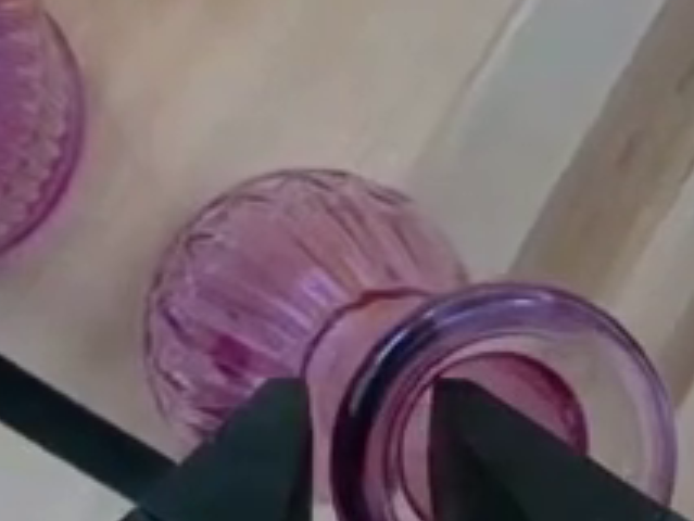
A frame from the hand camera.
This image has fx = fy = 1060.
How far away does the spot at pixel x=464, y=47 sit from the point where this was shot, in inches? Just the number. 9.8
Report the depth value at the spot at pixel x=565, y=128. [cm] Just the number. 40.8
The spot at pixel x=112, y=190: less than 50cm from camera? Yes.
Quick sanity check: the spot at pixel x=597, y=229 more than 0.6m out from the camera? No.
